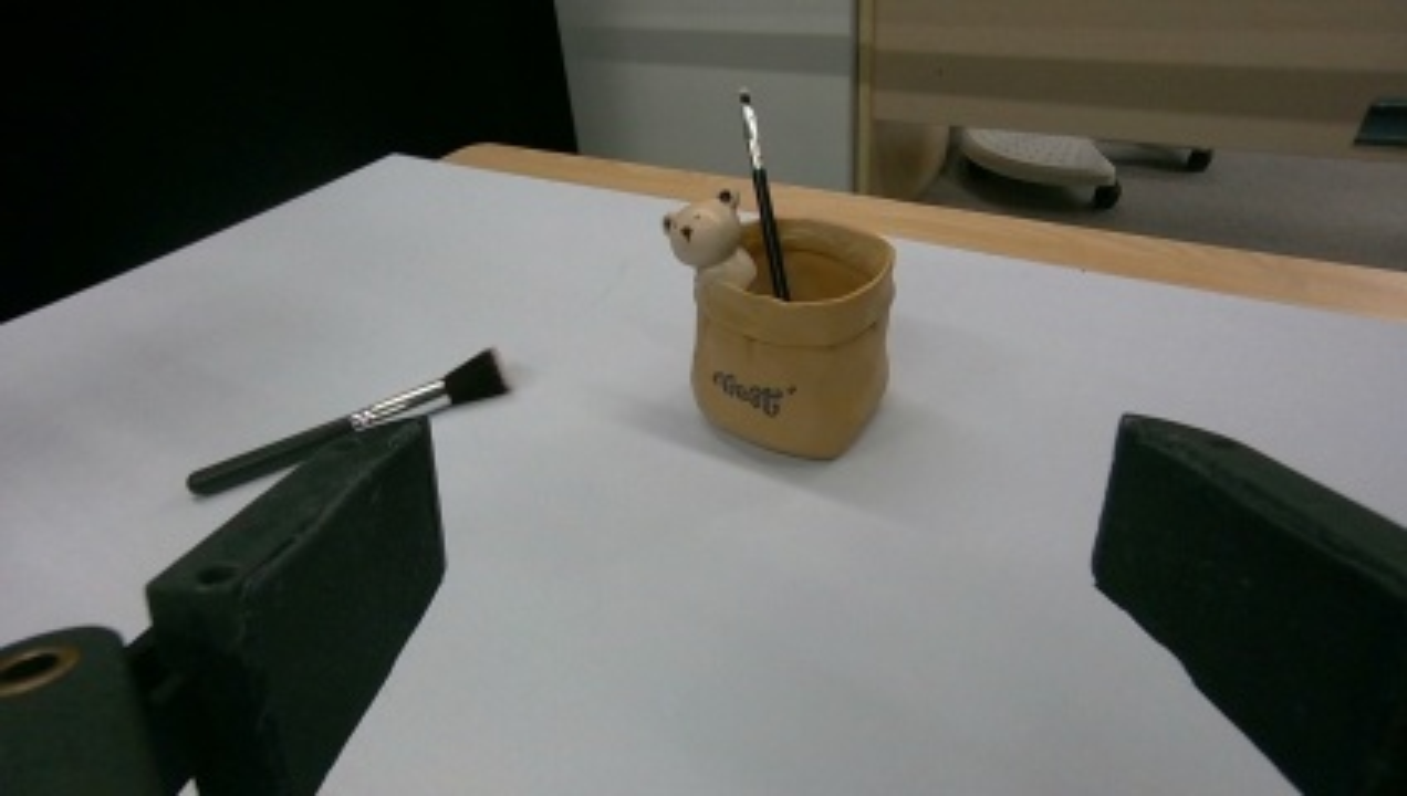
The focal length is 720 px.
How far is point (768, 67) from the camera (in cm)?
152.6
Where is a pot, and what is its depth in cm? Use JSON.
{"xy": [794, 339], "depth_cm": 26.2}
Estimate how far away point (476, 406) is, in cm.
35.5
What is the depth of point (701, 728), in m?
0.21
